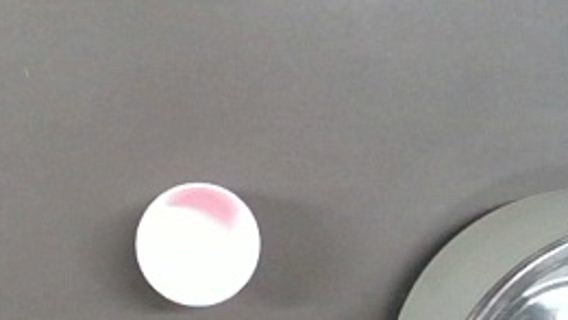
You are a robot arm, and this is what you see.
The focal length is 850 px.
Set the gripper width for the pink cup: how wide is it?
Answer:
7.9 cm
